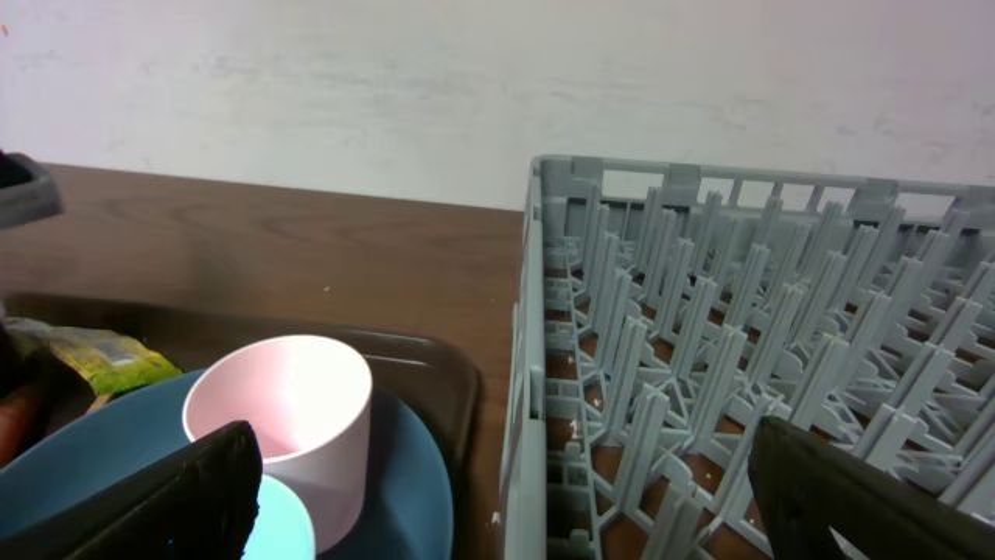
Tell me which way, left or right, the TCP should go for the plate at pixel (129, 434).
Should be left.
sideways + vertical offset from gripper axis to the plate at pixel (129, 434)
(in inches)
It's 7.2 in left and 4.1 in down in the gripper's frame.
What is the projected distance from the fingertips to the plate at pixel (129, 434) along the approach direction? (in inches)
Looks like 4.8 in.
